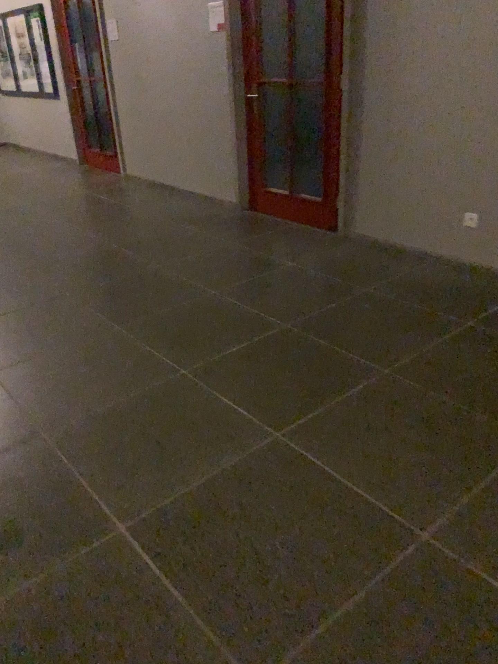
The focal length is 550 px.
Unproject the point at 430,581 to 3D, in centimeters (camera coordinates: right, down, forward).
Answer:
(52, 73, 156)

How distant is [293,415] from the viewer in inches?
90.3

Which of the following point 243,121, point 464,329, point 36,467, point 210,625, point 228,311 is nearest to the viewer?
point 210,625

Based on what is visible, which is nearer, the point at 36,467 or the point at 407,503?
the point at 407,503

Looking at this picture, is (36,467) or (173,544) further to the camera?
(36,467)

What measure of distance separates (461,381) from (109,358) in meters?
1.70

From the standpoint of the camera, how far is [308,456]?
206 centimetres

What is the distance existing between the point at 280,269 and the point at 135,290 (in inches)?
39.0

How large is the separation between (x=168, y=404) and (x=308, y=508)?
33.3 inches

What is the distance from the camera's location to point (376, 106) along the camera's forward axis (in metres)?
3.73

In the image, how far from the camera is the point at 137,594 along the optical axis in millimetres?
1574

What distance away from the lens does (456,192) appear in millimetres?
3488

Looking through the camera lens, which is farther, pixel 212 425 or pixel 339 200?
pixel 339 200

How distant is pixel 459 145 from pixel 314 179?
4.56 ft

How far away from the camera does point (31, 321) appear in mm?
3258

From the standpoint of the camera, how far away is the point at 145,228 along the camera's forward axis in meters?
4.79

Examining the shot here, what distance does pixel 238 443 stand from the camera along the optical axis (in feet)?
7.05

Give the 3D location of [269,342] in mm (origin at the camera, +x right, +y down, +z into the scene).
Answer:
(114, 92, 2865)

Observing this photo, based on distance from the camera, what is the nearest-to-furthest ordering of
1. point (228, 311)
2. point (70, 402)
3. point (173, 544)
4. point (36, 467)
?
point (173, 544)
point (36, 467)
point (70, 402)
point (228, 311)

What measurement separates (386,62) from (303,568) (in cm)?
319

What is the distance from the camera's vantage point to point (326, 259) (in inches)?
155

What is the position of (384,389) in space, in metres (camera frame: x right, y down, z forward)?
(0.60, 0.28, 2.42)

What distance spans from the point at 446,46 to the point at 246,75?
2039 mm
